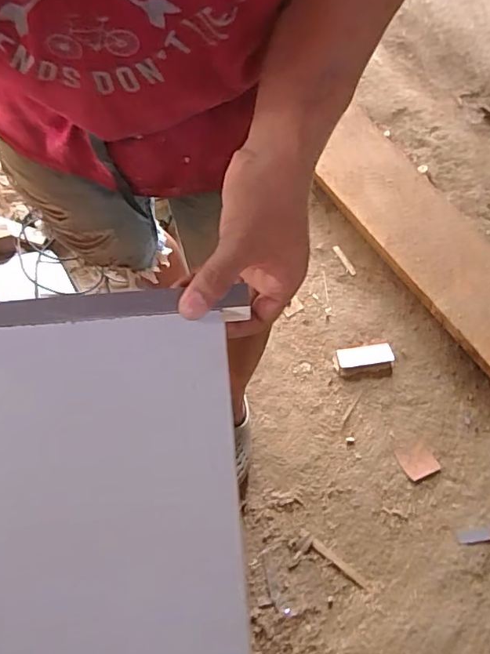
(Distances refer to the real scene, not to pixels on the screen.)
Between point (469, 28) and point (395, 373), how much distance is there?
1.234 meters

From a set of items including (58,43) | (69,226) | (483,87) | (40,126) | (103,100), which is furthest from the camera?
(483,87)

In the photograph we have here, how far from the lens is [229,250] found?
341mm

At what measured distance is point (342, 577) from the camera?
1.072m

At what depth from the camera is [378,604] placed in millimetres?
1049

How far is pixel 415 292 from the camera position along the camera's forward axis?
4.460 feet

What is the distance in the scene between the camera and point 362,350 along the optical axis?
1.305 metres

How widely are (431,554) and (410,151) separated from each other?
115.5 cm

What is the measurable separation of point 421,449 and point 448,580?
0.305 metres

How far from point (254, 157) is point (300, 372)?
3.216 feet

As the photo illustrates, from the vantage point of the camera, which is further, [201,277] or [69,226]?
[69,226]

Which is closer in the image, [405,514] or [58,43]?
[58,43]

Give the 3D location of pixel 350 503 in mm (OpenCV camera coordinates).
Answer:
(255, 432, 1146)

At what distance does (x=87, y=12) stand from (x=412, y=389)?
3.805 feet

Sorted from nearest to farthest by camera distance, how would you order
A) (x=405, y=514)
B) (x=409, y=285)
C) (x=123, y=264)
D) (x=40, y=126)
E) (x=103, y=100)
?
(x=103, y=100) → (x=40, y=126) → (x=123, y=264) → (x=405, y=514) → (x=409, y=285)

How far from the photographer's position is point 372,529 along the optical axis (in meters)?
1.124

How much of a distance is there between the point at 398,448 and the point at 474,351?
327mm

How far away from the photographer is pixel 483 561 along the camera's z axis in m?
1.090

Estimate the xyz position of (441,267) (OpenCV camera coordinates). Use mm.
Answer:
(537, -155, 1339)

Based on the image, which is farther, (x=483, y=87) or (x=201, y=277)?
(x=483, y=87)

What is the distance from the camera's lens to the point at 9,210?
4.856 ft

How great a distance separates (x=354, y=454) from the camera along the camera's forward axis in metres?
1.195

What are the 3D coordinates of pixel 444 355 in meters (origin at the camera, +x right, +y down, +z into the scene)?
(0.537, 0.082, 1.303)
